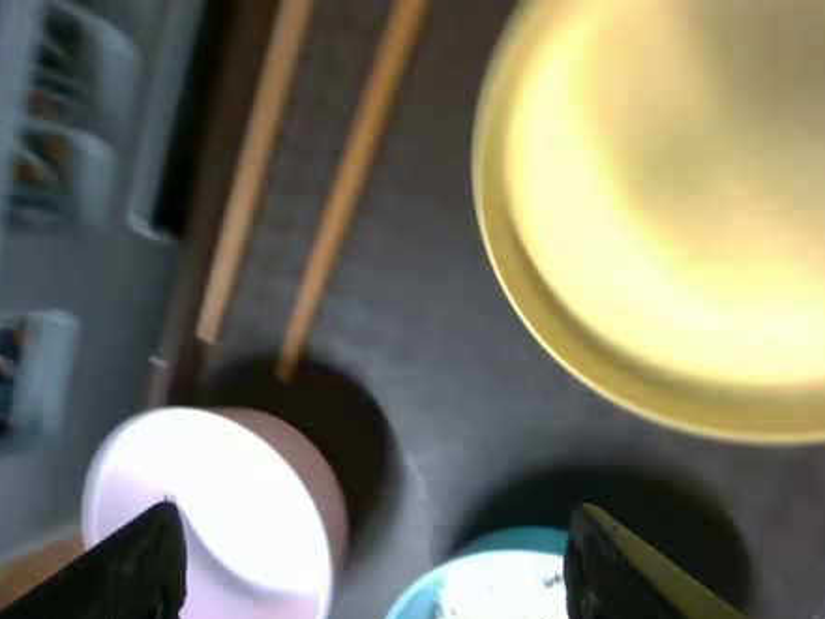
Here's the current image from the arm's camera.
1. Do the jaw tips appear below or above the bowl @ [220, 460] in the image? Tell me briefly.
The jaw tips appear below the bowl @ [220, 460] in the image.
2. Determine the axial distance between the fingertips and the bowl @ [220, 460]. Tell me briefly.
16.3 cm.
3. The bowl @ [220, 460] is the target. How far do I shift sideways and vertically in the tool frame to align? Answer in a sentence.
The gripper should go 7.0 cm to the left and 10.1 cm down.
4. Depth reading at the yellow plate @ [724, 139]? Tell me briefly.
20.6 cm from the camera.
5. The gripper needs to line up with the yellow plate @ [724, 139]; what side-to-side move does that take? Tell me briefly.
Something like 12.1 cm to the right.
